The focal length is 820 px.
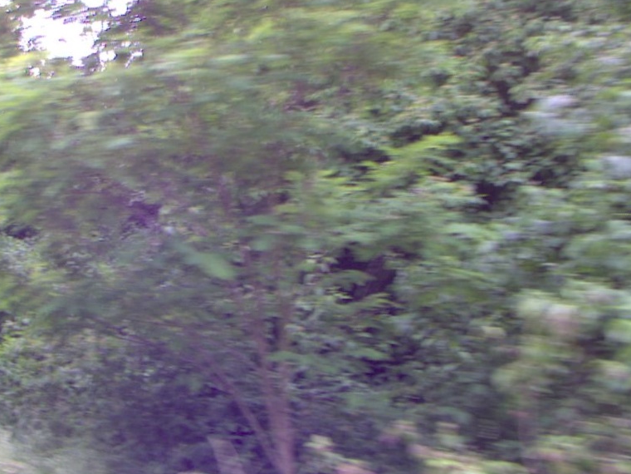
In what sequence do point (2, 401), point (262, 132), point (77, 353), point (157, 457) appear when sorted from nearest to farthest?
point (262, 132) < point (77, 353) < point (157, 457) < point (2, 401)

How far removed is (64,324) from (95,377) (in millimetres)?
2592

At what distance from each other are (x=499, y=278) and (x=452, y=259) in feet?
1.73

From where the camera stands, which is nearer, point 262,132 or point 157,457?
point 262,132

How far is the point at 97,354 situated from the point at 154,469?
89 cm

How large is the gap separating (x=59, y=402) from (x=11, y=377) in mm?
669

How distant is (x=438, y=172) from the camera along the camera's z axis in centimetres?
578

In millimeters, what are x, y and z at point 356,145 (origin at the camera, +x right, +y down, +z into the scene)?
(152, -358, 3596)

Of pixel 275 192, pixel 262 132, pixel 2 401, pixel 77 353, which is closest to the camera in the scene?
pixel 262 132

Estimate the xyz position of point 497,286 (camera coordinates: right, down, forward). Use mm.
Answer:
(984, 280, 4873)

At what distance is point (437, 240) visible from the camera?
14.4 feet

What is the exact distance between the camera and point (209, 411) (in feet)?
21.3

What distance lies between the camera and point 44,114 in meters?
3.37

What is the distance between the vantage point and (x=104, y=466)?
18.5ft

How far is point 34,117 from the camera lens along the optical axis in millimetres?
3347

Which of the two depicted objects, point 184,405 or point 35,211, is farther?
point 184,405

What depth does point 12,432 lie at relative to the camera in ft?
21.1

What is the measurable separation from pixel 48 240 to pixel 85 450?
1.61 m

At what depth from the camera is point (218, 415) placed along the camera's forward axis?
6423 mm

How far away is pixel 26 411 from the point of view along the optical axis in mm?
6804

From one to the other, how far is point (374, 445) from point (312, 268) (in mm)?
2427

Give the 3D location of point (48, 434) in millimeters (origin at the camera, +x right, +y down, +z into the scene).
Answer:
(-2228, 1576, 6520)

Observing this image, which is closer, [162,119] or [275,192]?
[162,119]
